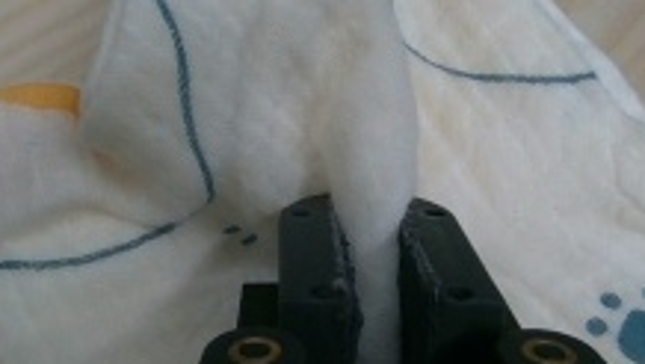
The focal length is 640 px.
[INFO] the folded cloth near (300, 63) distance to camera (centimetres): 9.5
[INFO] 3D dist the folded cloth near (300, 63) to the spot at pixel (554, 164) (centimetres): 4.2
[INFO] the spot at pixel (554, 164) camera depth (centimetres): 10.1
